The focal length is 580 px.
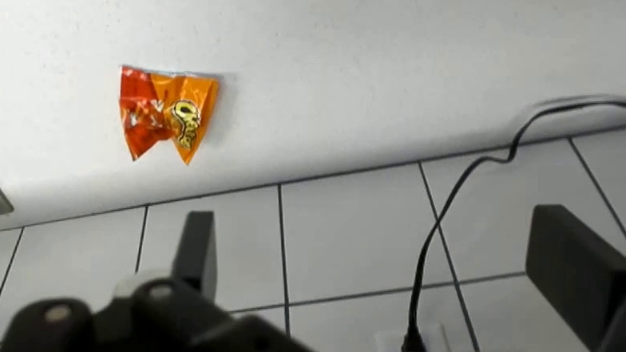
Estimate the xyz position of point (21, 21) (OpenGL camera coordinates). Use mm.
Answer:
(-330, 176, -633)

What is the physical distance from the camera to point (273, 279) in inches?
29.06

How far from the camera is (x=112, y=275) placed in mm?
777

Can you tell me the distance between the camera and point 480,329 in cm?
65.7

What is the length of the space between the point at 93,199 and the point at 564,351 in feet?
2.099

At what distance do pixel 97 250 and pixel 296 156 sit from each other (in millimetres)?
314

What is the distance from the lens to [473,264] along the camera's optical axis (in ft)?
2.348

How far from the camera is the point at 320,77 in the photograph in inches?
28.68

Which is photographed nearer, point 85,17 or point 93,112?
point 85,17

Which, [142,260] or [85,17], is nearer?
[85,17]

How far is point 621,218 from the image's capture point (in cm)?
73.5

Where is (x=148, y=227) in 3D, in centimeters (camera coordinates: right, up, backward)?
(-23.9, -7.5, -82.9)

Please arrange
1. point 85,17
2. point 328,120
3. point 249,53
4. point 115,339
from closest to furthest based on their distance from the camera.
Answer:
1. point 115,339
2. point 85,17
3. point 249,53
4. point 328,120

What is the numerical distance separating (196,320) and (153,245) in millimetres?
736

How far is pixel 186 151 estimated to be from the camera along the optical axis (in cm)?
73.0

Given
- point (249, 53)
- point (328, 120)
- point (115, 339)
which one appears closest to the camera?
point (115, 339)

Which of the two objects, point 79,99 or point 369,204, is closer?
point 79,99

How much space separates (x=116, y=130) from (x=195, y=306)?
69.9 centimetres

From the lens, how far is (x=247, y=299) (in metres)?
0.722

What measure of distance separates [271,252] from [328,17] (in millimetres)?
309

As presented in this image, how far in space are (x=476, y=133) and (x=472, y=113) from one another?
1.45 inches

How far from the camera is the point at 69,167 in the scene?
2.611 ft

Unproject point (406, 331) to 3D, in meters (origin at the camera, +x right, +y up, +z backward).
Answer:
(0.102, -0.174, -0.667)
